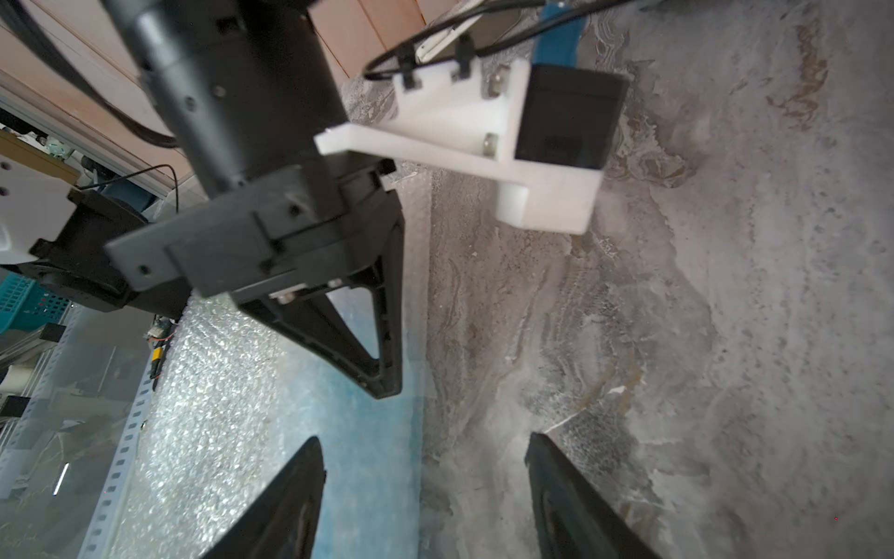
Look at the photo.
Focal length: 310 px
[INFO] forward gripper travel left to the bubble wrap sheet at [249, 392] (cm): 14.1
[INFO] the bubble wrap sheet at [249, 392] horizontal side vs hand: left
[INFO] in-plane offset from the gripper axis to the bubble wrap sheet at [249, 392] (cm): left by 16.1, down by 12.3
